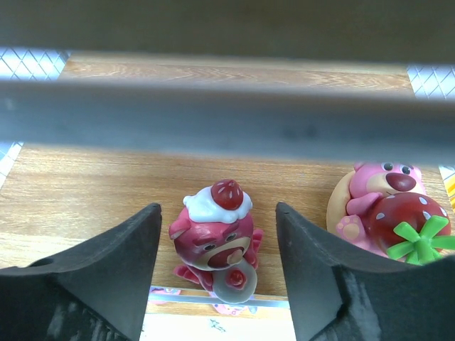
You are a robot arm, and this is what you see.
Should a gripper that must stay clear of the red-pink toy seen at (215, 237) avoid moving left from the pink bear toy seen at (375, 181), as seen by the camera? yes
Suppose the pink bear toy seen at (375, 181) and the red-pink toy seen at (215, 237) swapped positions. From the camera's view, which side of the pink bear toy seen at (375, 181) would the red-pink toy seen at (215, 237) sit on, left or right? right
